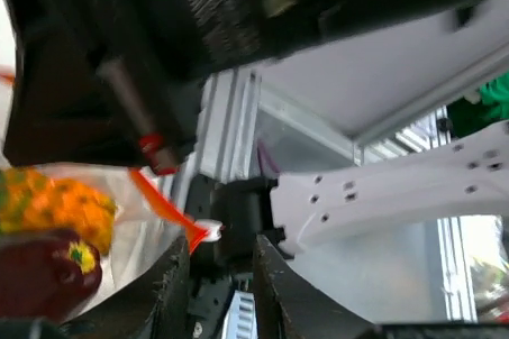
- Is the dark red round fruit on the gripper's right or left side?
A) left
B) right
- A)
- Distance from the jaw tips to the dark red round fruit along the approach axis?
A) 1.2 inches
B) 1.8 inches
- B)
